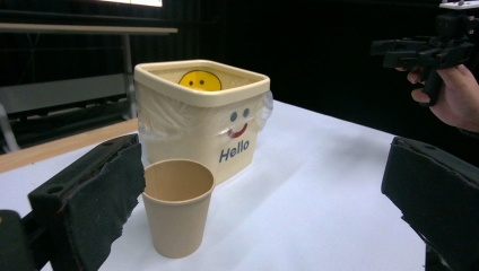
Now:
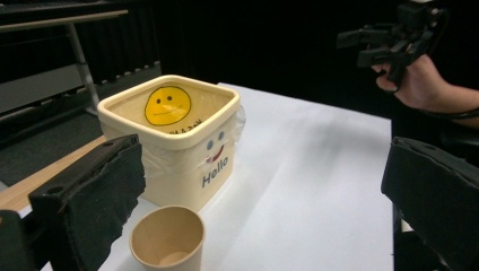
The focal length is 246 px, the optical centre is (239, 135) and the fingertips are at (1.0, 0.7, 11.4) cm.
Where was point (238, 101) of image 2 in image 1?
[268, 83]
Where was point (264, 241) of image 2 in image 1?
[275, 226]
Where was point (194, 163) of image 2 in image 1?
[215, 128]
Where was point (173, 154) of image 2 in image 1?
[196, 112]
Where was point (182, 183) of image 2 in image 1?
[200, 147]
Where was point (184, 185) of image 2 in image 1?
[202, 150]
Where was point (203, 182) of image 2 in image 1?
[221, 156]
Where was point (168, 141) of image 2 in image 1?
[195, 96]
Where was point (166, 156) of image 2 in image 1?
[189, 115]
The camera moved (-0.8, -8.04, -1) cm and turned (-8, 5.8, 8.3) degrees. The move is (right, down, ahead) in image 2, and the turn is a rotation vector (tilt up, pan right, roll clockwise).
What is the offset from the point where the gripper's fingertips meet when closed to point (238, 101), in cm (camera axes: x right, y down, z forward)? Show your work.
Match in image 1: (268, 83)
Lens distortion: small
Without the rotation = (268, 83) rotated by (8, -5.8, -8.3) degrees = (233, 44)
Shift in y = 44 - 101 = -57 px
Pixels from centre = 44 - 135 = -91 px
Depth = (focal length * move down - pixels from centre * move ahead) / shift = (246 * (-8.04) - (-91) * (-1)) / (-57) = (-1977.84 - 91) / (-57) = -2068.84 / (-57) = 36.3 cm
Right of the camera = (x - centre x) * depth / focal length = (238 - 239) * 36.3 / 246 = -0.1 cm
Down from the camera = (y - centre y) * depth / focal length = (101 - 135) * 36.3 / 246 = -5.0 cm
Offset = (right, down, depth) - fingertips = (-0.1, -5.0, 36.3) - (1.0, 0.7, 11.4) = (-1.1, -5.7, 24.9) cm
Between the fingers? no
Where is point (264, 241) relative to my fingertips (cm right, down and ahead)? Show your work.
Match in image 1: (275, 226)
Lens distortion: small
Without the rotation = (275, 226) rotated by (8, -5.8, -8.3) degrees = (259, 184)
Shift in y = 184 - 241 = -57 px
Pixels from centre = 184 - 135 = 49 px
Depth = (focal length * move down - pixels from centre * move ahead) / shift = (246 * (-8.04) - 49 * (-1)) / (-57) = (-1977.84 - (-49)) / (-57) = -1928.84 / (-57) = 33.8 cm
Right of the camera = (x - centre x) * depth / focal length = (264 - 239) * 33.8 / 246 = 3.4 cm
Down from the camera = (y - centre y) * depth / focal length = (241 - 135) * 33.8 / 246 = 14.6 cm
Offset = (right, down, depth) - fingertips = (3.4, 14.6, 33.8) - (1.0, 0.7, 11.4) = (2.4, 13.9, 22.4) cm
Between the fingers? no
